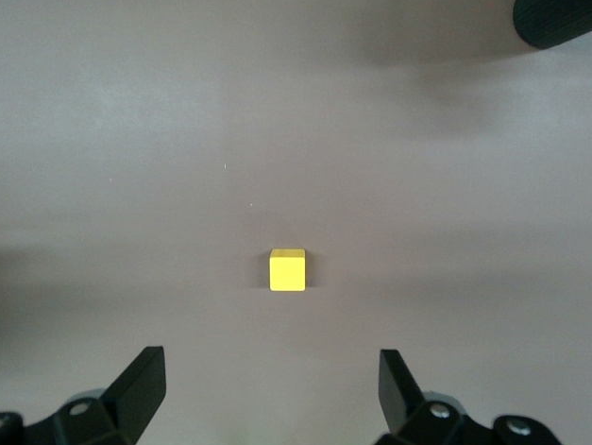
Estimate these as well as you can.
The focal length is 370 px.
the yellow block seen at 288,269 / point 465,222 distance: 27.3cm
